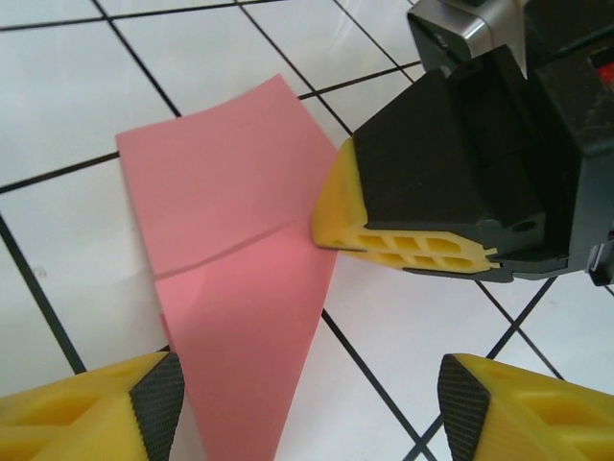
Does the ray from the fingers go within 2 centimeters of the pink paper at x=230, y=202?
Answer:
no
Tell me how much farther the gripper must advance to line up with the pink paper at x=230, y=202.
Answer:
roughly 12.0 centimeters
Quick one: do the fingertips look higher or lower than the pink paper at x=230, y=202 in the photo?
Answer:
lower
